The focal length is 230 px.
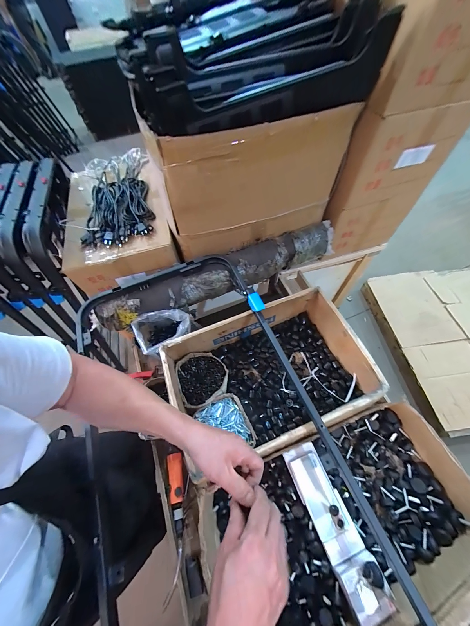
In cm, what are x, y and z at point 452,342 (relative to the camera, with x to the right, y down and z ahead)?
(131.4, 18.1, 137.4)

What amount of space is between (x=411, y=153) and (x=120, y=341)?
1275 mm

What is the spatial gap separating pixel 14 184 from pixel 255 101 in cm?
79.1

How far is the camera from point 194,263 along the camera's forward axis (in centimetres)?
72.8

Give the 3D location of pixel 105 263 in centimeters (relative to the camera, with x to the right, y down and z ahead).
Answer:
(-40.4, -15.5, 70.7)

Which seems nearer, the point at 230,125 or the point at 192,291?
the point at 230,125

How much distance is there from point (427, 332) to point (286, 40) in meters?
1.621

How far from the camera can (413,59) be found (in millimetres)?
464

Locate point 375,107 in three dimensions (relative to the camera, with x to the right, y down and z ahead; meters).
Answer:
(0.337, -0.494, 0.545)

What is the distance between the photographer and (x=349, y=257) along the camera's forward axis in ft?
3.354

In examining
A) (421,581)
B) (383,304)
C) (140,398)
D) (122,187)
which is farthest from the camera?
(383,304)

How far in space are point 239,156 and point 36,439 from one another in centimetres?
63.2

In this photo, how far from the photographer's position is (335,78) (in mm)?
481

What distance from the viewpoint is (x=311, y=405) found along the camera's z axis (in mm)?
519

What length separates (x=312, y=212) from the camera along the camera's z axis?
77.6cm

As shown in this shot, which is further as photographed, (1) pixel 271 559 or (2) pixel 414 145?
(2) pixel 414 145

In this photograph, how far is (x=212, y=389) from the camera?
0.681 meters

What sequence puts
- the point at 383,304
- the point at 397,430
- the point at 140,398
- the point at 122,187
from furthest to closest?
the point at 383,304 → the point at 122,187 → the point at 397,430 → the point at 140,398

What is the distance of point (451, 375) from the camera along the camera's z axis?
128.9 cm

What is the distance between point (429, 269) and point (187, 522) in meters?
2.075

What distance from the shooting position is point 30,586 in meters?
0.231

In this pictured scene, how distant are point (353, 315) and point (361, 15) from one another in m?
1.478

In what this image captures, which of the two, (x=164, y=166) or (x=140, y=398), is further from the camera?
(x=164, y=166)
